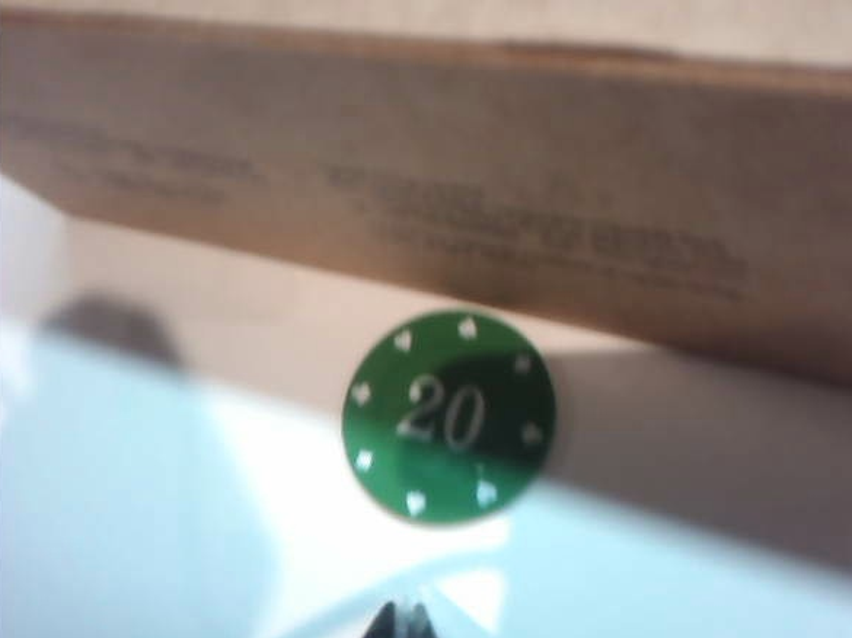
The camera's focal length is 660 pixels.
The three-part move needed to put the fingertips on the chip at pixel column 447, row 415 is 5mm right, 11mm up and 30mm forward.
